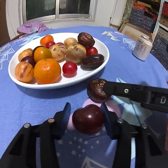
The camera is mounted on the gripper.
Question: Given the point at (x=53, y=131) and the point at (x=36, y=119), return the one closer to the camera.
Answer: point at (x=53, y=131)

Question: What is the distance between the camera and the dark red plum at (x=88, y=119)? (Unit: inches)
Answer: 3.5

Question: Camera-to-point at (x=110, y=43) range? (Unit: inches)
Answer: 12.2

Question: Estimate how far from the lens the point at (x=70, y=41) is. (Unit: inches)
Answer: 8.5

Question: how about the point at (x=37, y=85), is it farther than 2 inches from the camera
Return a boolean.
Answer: true

